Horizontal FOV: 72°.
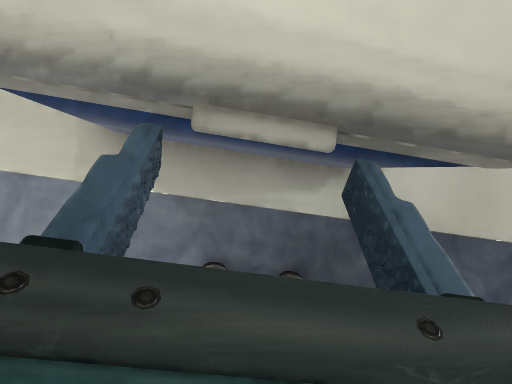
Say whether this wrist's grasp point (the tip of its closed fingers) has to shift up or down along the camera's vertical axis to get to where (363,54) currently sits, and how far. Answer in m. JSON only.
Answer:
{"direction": "up", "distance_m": 0.037}

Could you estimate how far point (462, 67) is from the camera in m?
0.133

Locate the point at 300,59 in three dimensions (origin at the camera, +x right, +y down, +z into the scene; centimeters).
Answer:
(1.6, -4.7, 12.6)

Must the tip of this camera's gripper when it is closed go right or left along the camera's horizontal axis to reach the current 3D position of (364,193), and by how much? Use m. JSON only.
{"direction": "right", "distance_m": 0.041}

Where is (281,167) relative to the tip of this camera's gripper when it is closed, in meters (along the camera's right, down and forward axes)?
(0.033, -0.020, 0.318)

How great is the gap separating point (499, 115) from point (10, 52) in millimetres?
186

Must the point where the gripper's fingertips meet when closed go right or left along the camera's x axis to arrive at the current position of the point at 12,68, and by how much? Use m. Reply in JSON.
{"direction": "left", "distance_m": 0.103}

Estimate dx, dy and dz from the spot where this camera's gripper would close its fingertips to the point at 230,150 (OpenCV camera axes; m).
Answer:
(-0.034, -0.042, 0.310)

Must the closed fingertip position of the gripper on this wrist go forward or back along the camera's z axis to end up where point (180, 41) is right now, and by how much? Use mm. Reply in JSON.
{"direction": "back", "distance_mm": 31}

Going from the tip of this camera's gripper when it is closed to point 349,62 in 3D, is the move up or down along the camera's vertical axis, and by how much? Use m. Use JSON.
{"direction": "up", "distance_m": 0.034}

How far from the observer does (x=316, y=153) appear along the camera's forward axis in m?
0.318

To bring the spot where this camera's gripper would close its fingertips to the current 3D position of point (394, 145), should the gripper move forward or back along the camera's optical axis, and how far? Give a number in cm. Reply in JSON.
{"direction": "forward", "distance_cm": 4.0}

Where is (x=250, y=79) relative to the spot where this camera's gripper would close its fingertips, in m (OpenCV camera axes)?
(-0.003, -0.028, -0.023)

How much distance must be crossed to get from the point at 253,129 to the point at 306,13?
56 mm

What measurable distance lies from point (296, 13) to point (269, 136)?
56 mm

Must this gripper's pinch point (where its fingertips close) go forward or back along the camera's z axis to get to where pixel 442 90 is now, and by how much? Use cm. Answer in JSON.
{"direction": "back", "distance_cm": 1.9}

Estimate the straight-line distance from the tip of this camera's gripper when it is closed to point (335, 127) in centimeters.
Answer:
4.5

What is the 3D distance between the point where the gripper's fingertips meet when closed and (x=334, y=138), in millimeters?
43

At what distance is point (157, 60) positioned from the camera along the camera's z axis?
0.408 ft

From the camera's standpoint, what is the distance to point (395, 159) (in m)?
0.269
